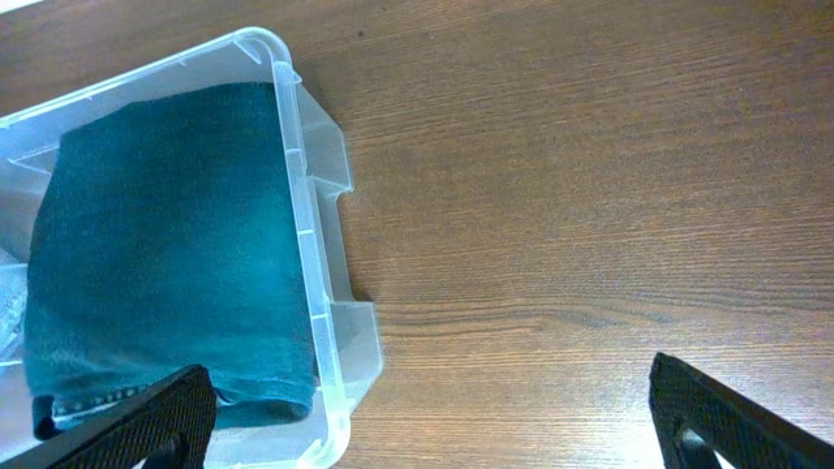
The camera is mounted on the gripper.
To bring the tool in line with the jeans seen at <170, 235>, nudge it left.
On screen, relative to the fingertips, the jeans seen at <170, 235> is higher.
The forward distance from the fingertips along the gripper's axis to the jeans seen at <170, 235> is 18.7 cm.
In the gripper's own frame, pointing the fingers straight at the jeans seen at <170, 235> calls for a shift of 16.7 cm left and 4.9 cm down.
